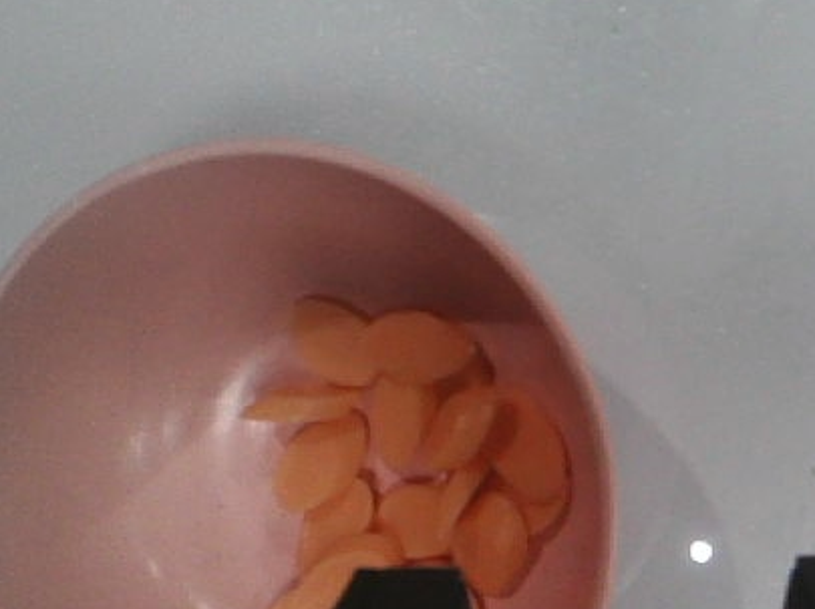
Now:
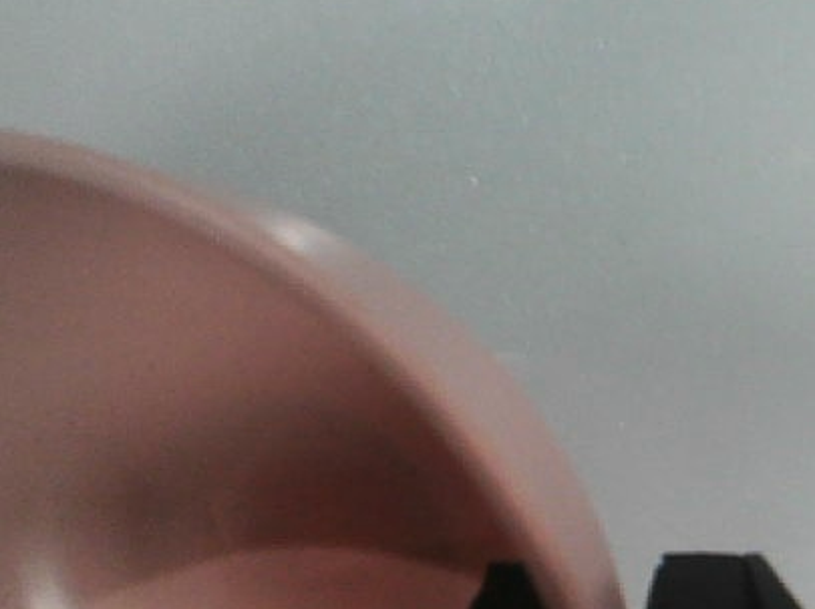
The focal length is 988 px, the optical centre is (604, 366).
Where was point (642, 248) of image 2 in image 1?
[620, 24]
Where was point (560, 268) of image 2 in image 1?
[535, 57]
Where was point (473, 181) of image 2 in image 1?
out of view
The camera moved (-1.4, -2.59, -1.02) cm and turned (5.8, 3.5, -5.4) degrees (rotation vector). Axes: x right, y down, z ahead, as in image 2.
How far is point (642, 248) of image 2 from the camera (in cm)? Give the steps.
Same point in image 1: (620, 24)
Lens distortion: small
Without the rotation = (620, 24) rotated by (-5.8, -3.5, 5.4) degrees = (587, 133)
Parallax in y = 133 − 248 = -115 px
Pixels from centre = 133 − 366 = -233 px
Depth = (focal length × move down − pixels from centre × move ahead) / parallax = (988 × (-2.59) − (-233) × (-1.02)) / (-115) = (-2558.92 − 237.66) / (-115) = -2796.58 / (-115) = 24.3 cm
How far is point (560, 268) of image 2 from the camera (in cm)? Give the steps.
Same point in image 1: (535, 57)
Lens distortion: small
Without the rotation = (535, 57) rotated by (-5.8, -3.5, 5.4) degrees = (501, 155)
Parallax in y = 155 − 268 = -113 px
Pixels from centre = 155 − 366 = -211 px
Depth = (focal length × move down − pixels from centre × move ahead) / parallax = (988 × (-2.59) − (-211) × (-1.02)) / (-113) = (-2558.92 − 215.22) / (-113) = -2774.14 / (-113) = 24.5 cm
